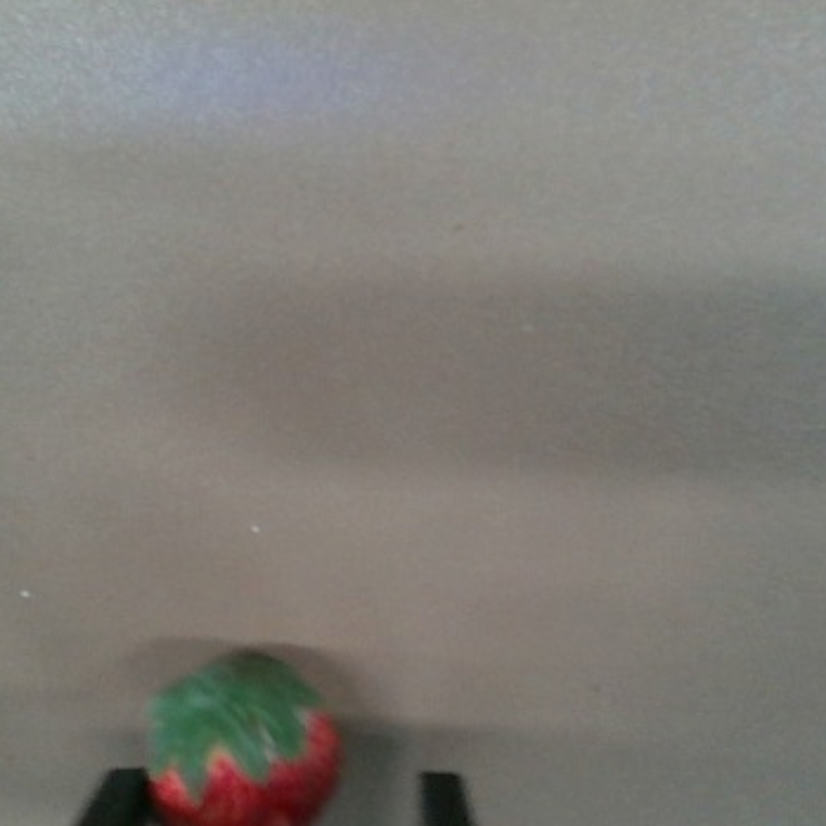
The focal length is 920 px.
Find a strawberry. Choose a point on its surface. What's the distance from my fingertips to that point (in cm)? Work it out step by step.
Where the fingertips would meet: pixel (291, 822), depth ~ 16.4 cm
Strawberry: pixel (242, 770), depth ~ 14.1 cm
Ahead = object depth - fingertip depth = 14.1 - 16.4 = -2.3 cm
Right of the fingertips ~ -0.6 cm
Down from the fingertips ~ -1.6 cm
Straight-line distance = sqrt(ahead**2 + right**2 + down**2) = sqrt((-2.3)**2 + (-0.6)**2 + (-1.6)**2) = 2.9 cm
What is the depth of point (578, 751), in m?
0.168
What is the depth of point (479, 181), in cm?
13.6
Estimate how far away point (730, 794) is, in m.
0.170
